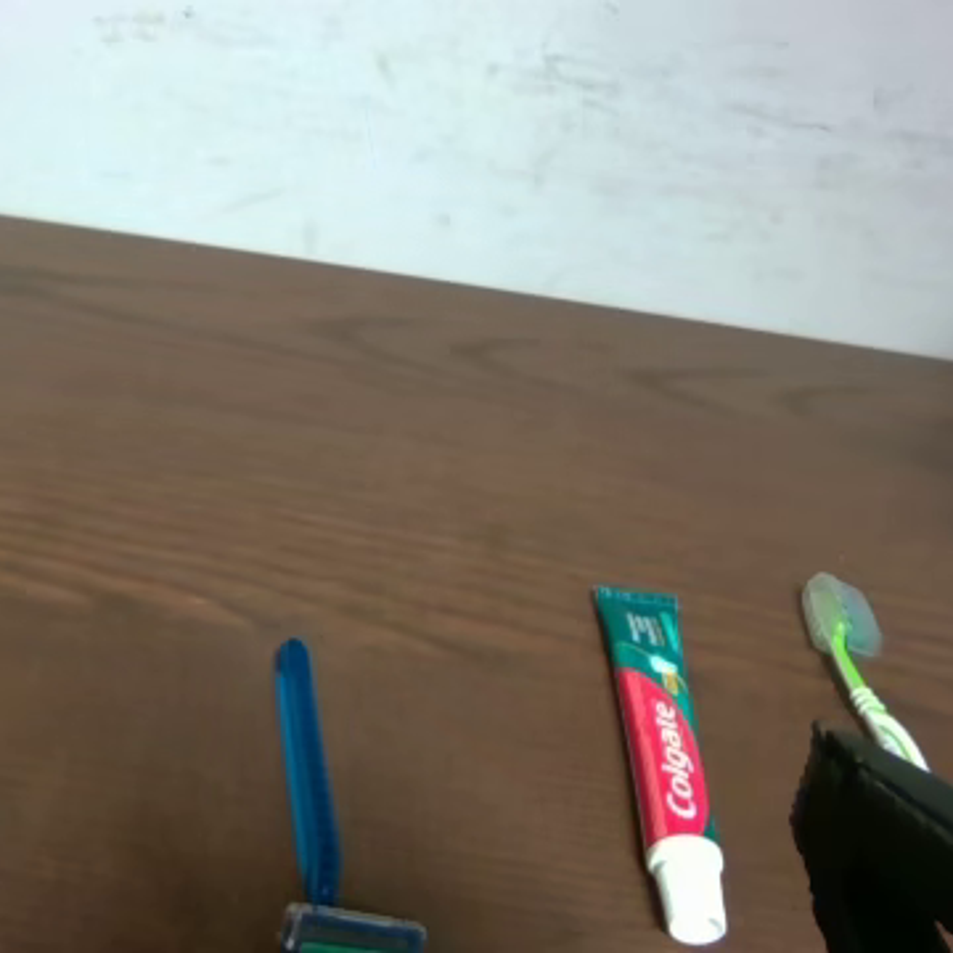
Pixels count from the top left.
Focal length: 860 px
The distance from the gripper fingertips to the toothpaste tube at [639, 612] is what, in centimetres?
The gap is 26.8 centimetres.

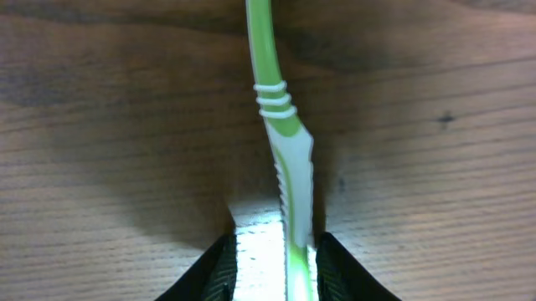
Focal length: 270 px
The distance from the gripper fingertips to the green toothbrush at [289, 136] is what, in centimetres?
The gap is 4.1 centimetres.

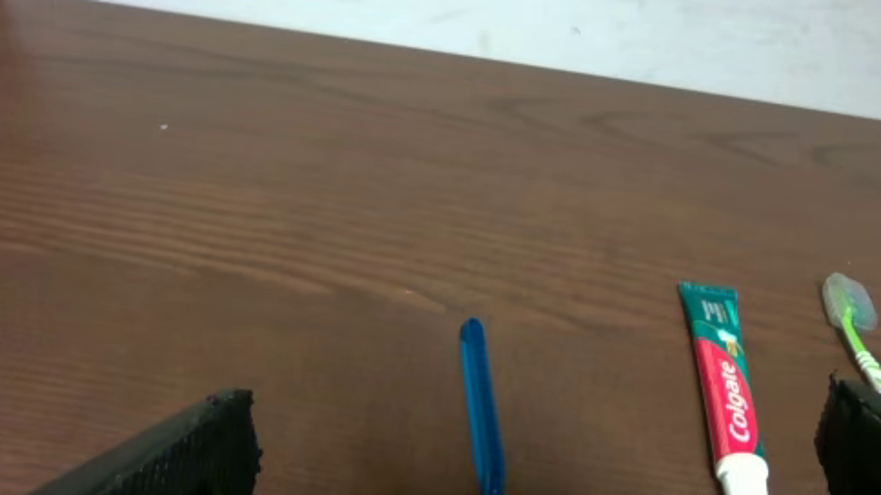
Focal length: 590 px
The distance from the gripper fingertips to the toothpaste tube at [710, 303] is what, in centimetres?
The gap is 26.5 centimetres.

